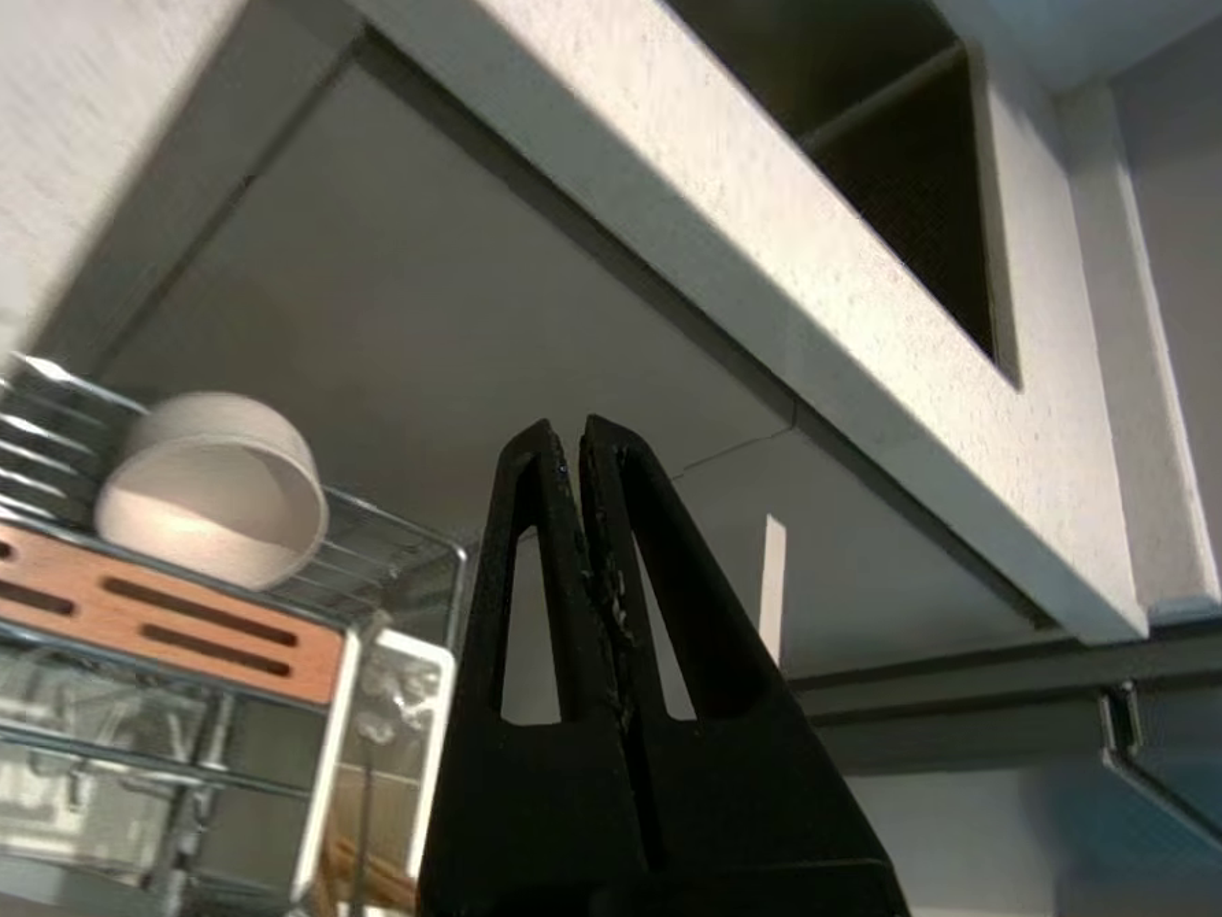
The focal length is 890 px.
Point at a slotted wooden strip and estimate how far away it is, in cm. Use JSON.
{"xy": [54, 587], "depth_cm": 42.7}
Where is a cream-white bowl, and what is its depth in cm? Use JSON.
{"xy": [213, 498], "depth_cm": 49.1}
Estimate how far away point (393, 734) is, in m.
0.540
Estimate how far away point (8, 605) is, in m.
0.416
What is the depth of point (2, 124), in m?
0.208
